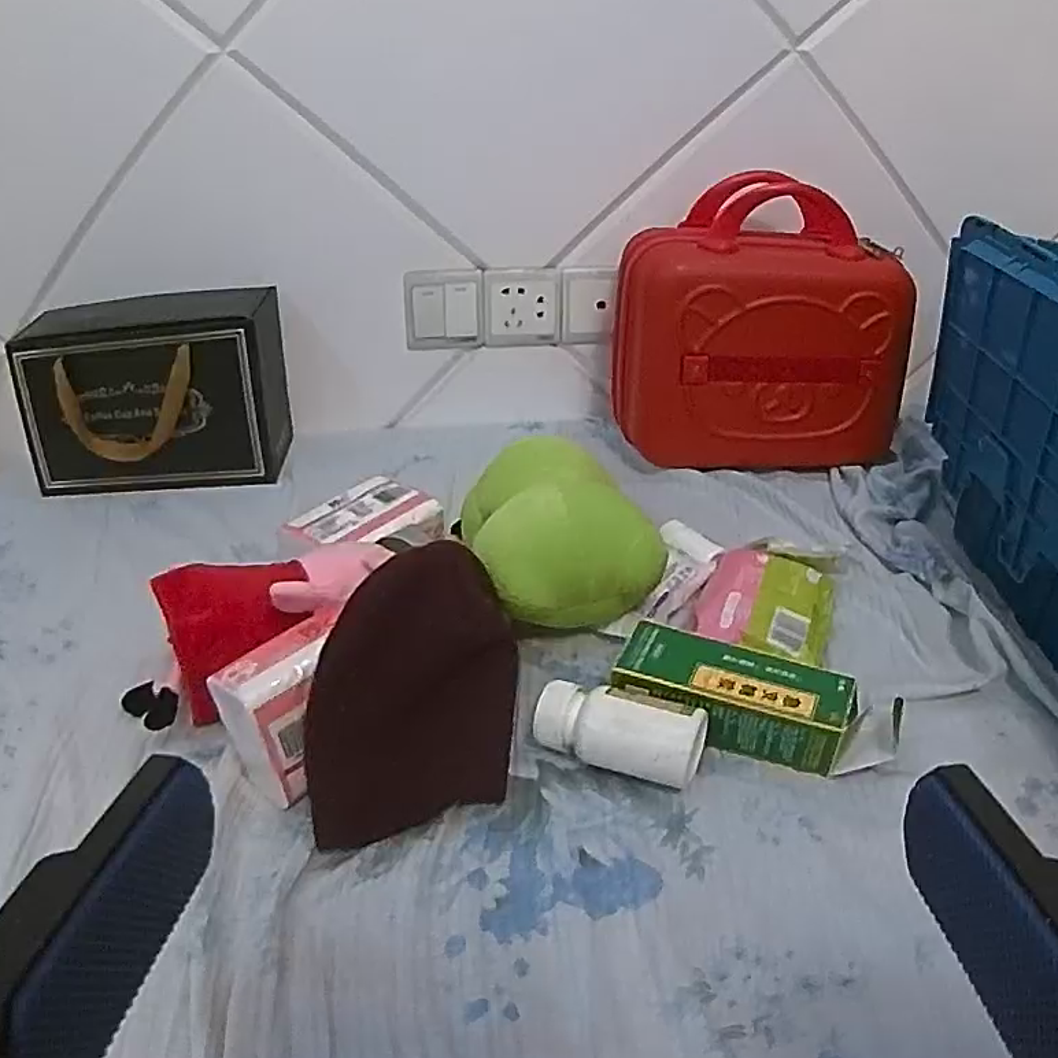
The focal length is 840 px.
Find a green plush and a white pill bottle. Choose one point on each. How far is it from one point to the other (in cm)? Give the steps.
Green plush: pixel (562, 543), depth ≈ 57.2 cm
White pill bottle: pixel (624, 729), depth ≈ 48.3 cm
Offset across the image ≈ 11.3 cm
Depth offset = 57.2 - 48.3 = 8.9 cm
Total distance = √(offset across the image² + depth offset²) = √(11.3² + 8.9²) = 14.4 cm
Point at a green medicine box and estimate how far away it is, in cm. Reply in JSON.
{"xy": [740, 695], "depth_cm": 49.9}
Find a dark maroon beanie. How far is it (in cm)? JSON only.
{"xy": [411, 709], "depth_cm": 48.7}
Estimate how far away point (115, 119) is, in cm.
66.0
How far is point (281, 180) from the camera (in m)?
0.74
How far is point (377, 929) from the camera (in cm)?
41.0
